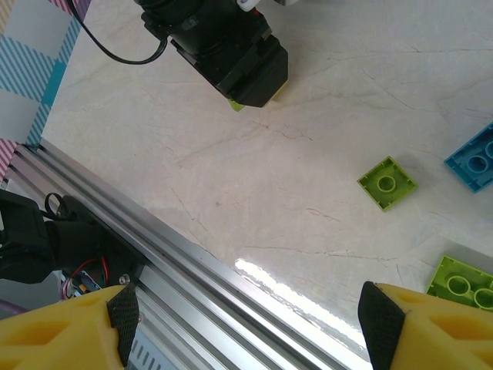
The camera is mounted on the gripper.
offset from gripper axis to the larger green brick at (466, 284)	Right 6 inches, then down 3 inches.
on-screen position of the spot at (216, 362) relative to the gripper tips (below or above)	Below.
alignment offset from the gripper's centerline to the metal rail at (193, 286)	Left 2 inches, then down 7 inches.
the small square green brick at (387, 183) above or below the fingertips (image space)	Above.
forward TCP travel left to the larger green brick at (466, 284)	3 inches.
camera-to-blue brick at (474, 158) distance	8 inches.
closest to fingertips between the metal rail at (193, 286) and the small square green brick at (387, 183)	The small square green brick.
